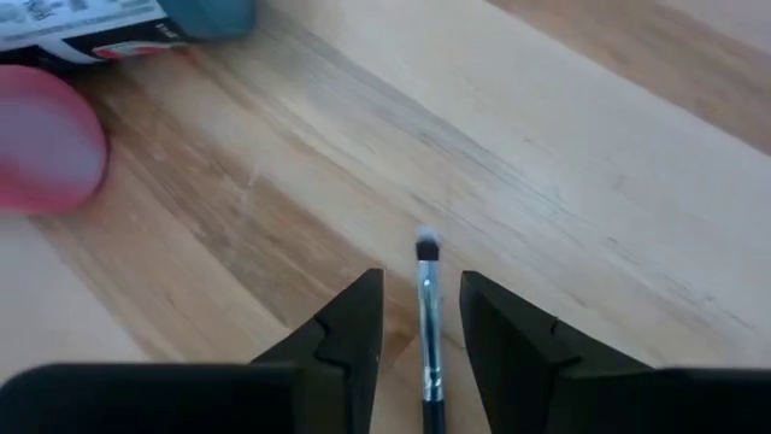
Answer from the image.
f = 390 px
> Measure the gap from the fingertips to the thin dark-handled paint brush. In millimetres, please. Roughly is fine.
18 millimeters
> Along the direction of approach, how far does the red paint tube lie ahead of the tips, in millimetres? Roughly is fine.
34 millimeters
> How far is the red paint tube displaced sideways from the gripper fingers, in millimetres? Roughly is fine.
left: 126 millimeters
